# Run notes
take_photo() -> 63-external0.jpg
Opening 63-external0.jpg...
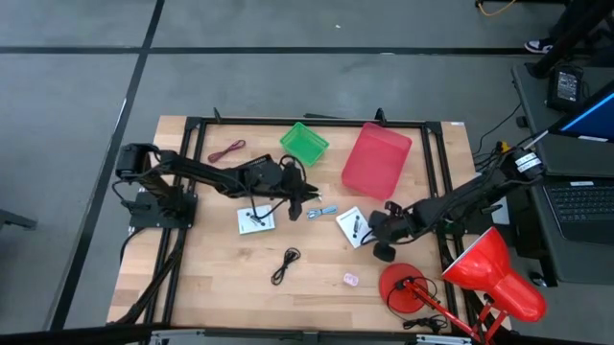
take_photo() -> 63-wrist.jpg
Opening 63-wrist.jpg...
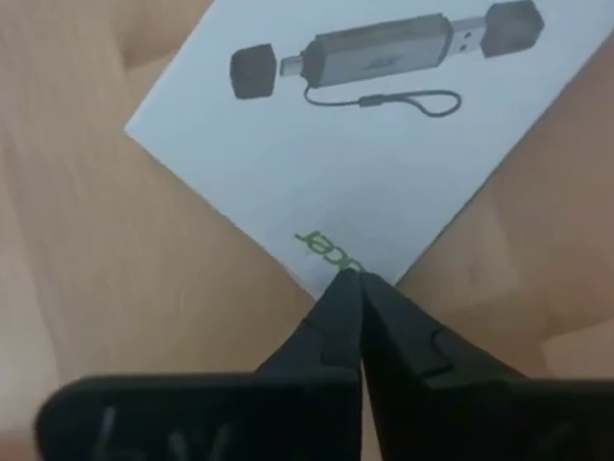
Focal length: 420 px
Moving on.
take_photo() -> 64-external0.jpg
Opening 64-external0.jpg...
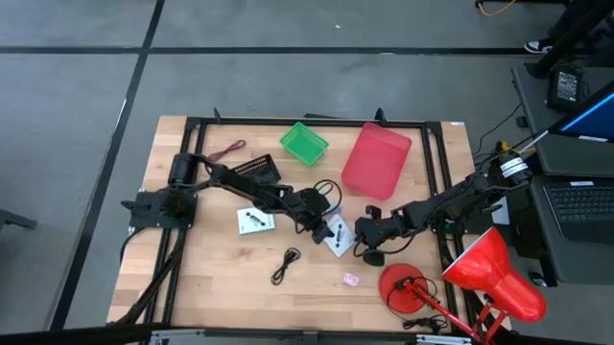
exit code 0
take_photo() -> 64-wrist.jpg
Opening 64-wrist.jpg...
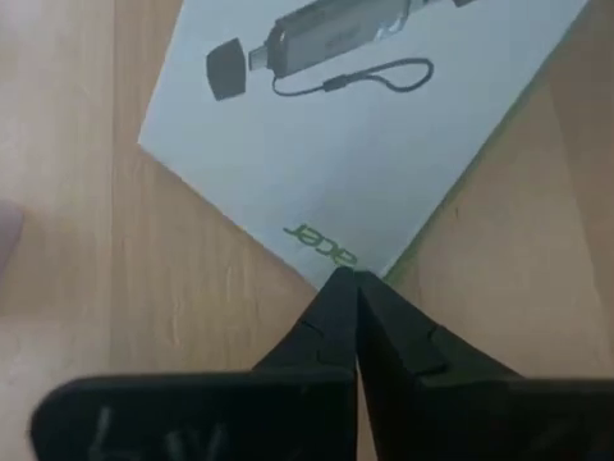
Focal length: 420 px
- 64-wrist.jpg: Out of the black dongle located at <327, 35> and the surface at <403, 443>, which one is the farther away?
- The black dongle located at <327, 35> is the more distant one.
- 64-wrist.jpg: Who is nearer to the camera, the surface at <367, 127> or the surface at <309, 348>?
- The surface at <309, 348> is closer.
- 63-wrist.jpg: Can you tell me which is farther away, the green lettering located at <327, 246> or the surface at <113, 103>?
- It would be the surface at <113, 103>.
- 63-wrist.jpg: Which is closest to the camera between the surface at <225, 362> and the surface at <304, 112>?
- the surface at <304, 112>
